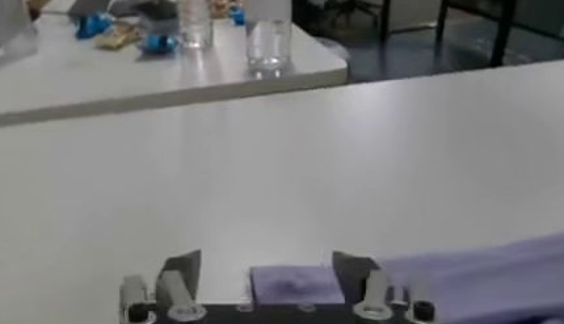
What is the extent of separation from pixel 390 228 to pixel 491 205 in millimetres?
93

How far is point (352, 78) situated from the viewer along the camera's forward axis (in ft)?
9.069

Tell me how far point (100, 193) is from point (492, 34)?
11.969 ft

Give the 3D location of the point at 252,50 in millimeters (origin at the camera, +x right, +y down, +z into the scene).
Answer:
(-46, -166, 644)

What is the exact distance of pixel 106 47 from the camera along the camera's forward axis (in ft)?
2.544

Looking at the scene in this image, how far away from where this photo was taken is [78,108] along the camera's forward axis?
56.2 cm

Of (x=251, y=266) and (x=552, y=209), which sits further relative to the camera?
(x=552, y=209)

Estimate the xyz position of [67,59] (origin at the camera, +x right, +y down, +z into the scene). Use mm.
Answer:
(-380, -181, 729)

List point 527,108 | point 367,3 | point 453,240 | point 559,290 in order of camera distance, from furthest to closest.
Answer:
point 367,3, point 527,108, point 453,240, point 559,290

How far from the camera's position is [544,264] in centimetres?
30.8

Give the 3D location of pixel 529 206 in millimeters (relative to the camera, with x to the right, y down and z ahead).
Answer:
(201, 36, 372)

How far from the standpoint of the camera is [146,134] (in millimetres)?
481

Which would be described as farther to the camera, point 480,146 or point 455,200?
point 480,146

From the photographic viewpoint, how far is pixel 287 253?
0.321 meters

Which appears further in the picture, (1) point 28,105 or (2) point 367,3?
(2) point 367,3

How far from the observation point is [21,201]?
371 mm

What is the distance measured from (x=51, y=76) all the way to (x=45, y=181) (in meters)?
0.333

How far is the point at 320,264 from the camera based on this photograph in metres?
0.312

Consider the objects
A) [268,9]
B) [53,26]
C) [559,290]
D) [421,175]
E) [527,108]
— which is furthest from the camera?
[53,26]

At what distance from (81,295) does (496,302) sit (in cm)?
26.9

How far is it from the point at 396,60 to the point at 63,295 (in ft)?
9.766

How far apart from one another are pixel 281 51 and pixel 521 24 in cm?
257.5

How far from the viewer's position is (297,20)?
2365 mm
